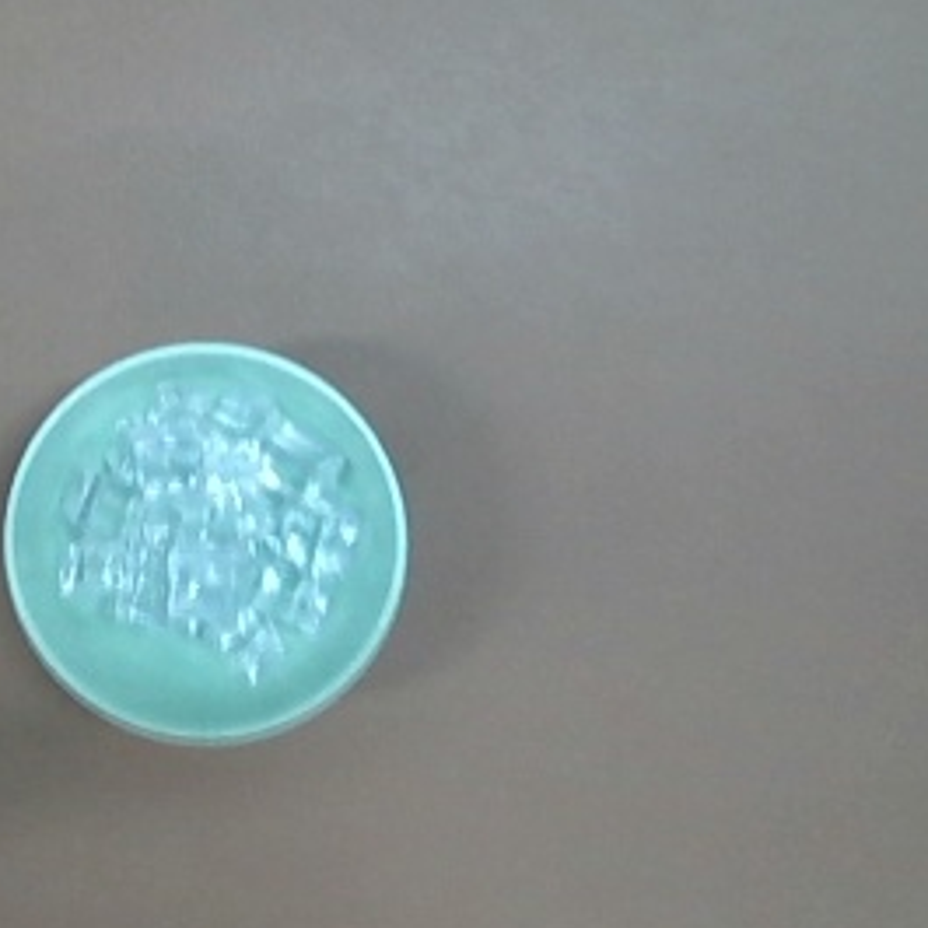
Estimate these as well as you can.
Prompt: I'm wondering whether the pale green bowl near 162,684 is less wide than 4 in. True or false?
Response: false

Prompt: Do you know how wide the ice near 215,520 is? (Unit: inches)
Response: Just about 3.7 in.

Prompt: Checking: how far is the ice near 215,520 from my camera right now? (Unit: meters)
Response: Approximately 0.477 m.

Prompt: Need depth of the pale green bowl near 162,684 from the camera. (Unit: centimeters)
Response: It's 48.1 cm away.

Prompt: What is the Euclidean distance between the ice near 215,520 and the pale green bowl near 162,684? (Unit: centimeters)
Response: Around 6.1 cm.

